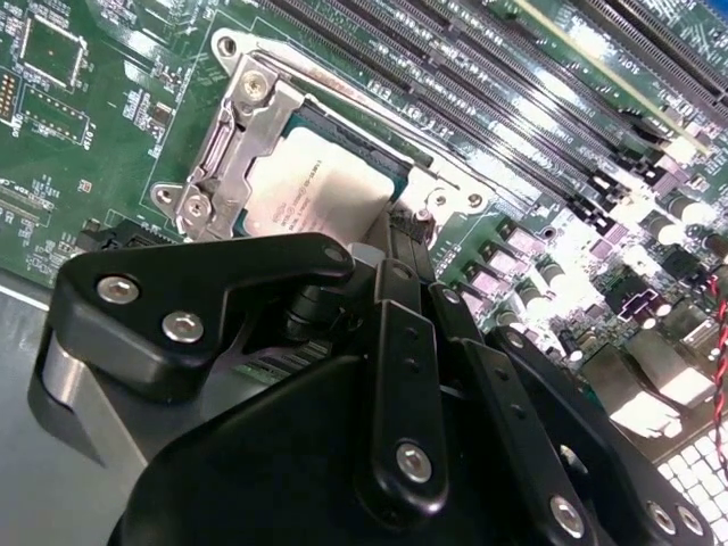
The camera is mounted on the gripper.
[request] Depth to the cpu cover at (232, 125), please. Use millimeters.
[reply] Roughly 140 mm.
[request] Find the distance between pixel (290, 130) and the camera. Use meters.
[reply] 0.141 m or so.
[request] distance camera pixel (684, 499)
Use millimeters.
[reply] The depth is 86 mm.
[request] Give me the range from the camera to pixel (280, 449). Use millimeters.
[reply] Estimated at 64 mm.
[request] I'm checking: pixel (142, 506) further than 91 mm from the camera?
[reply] no
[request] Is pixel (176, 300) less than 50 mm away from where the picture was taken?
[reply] no
